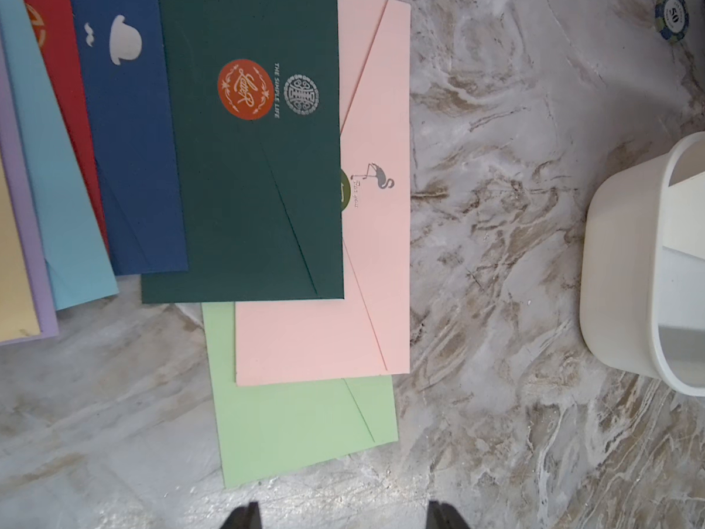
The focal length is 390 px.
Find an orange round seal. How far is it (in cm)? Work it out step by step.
Location: (245, 88)
Edges: (245, 59), (245, 119)
Size in pixels = 119 − 59 = 60 px
Actual size ≈ 3.1 cm
Distance = focal length × actual size / size in pixels = 390 × 3.1 / 60 = 20.1 cm
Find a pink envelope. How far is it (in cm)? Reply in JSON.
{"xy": [300, 340], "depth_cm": 23.5}
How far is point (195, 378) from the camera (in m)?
0.215
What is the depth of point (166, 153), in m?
0.206
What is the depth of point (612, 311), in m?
0.272
